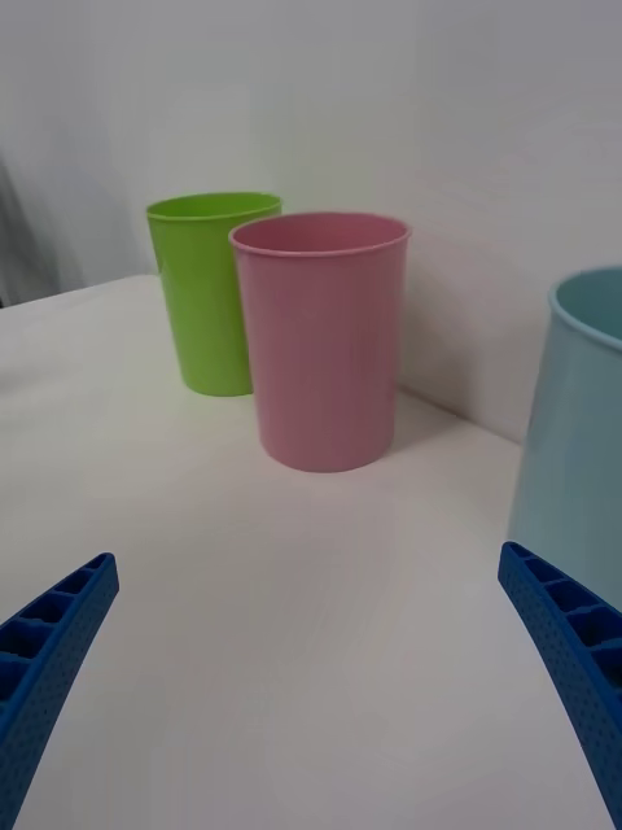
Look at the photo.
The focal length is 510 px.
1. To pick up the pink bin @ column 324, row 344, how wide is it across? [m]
0.144 m
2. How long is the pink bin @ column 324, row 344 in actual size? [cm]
26.6 cm
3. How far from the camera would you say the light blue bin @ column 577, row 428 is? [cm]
28.5 cm
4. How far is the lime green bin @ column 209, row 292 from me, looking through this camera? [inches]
23.0 in
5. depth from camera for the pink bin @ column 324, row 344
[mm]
440 mm
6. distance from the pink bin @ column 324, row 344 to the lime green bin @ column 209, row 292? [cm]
20.7 cm
